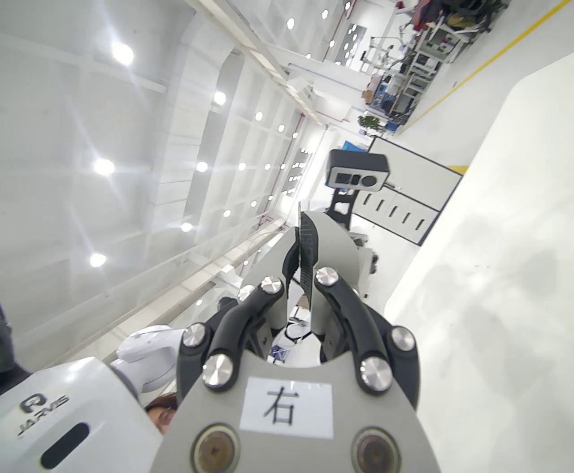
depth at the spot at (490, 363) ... 22 cm
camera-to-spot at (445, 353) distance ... 30 cm
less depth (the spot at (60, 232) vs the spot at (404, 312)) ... The spot at (404, 312)
